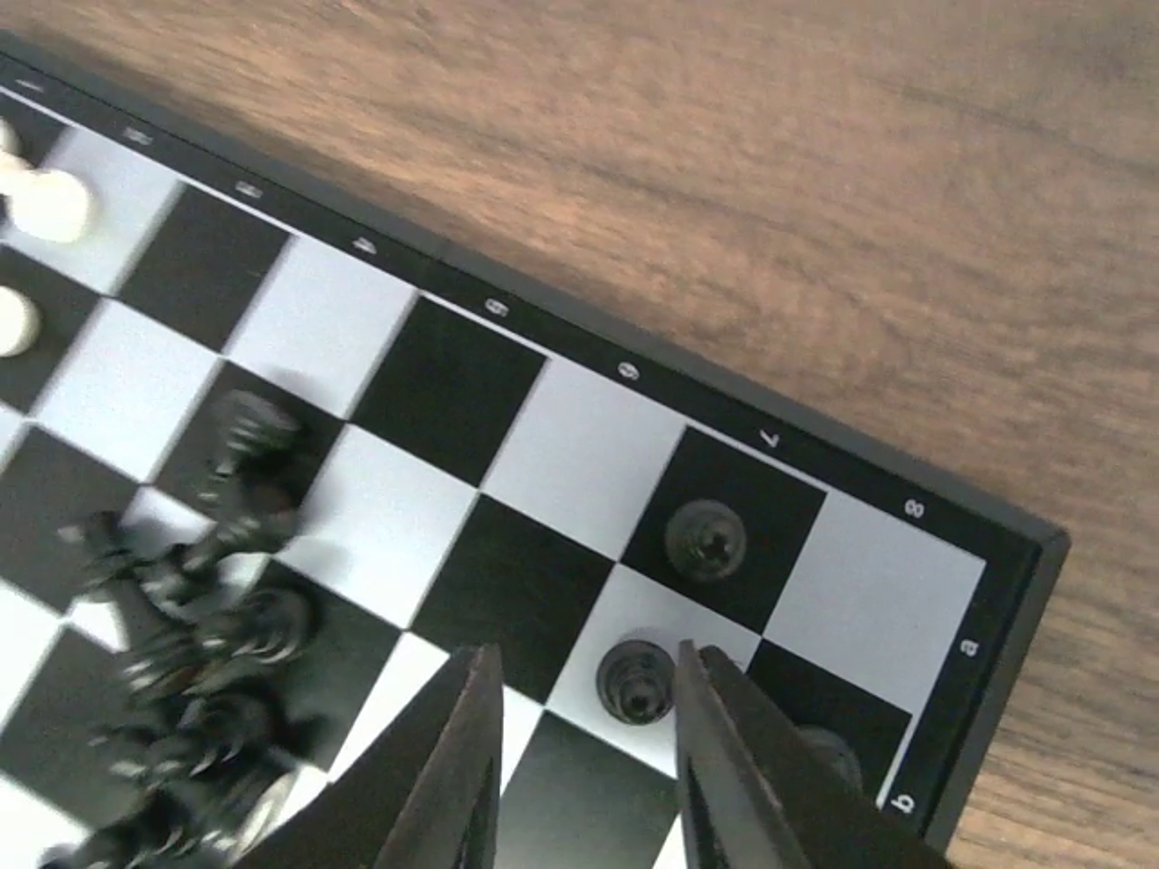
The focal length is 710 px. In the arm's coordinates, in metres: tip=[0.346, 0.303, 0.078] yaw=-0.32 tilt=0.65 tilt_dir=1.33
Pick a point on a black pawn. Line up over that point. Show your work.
Black pawn: at (707, 542)
Where the gripper would land: (599, 658)
Error right in the image ≈ 0.020 m
Error up in the image ≈ 0.022 m
Image right, in the arm's axes = (cos(yaw), sin(yaw)) = (cos(-0.32), sin(-0.32)) = (0.949, -0.315)
Image up, in the arm's axes = (-sin(yaw), cos(yaw)) = (0.315, 0.949)
Move = error right · image right + error up · image up = 0.020 · (0.949, -0.315) + 0.022 · (0.315, 0.949) = (0.026, 0.015) m
Target = tip + move = (0.346, 0.303) + (0.026, 0.015) = (0.372, 0.318) m
Length of the move = √(0.026² + 0.015²) = 0.030 m
Lined up to begin with (within 0.02 m)? 0.030 ≥ 0.02, so no
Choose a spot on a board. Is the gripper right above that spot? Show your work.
Board: at (509, 442)
Where the gripper would land: (599, 658)
Error right in the image ≈ -0.019 m
Error up in the image ≈ 0.043 m
Image right, in the arm's axes = (cos(yaw), sin(yaw)) = (cos(-0.32), sin(-0.32)) = (0.949, -0.315)
Image up, in the arm's axes = (-sin(yaw), cos(yaw)) = (0.315, 0.949)
Move = error right · image right + error up · image up = -0.019 · (0.949, -0.315) + 0.043 · (0.315, 0.949) = (-0.004, 0.047) m
Target = tip + move = (0.346, 0.303) + (-0.004, 0.047) = (0.342, 0.350) m
Length of the move = √((-0.004)² + 0.047²) = 0.047 m
Lined up (within 0.02 m)? 0.047 ≥ 0.02, so no
